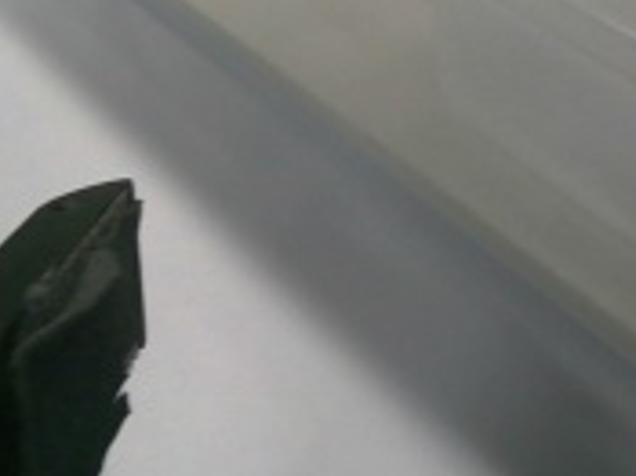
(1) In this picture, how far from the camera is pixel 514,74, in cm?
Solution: 18.3
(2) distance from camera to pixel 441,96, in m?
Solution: 0.213
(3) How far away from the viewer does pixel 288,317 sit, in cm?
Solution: 20.0
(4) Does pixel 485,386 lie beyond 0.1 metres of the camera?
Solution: Yep.
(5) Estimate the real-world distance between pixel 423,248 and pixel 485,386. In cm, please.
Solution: 4.0
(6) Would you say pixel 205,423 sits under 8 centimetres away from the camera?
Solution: Nope.
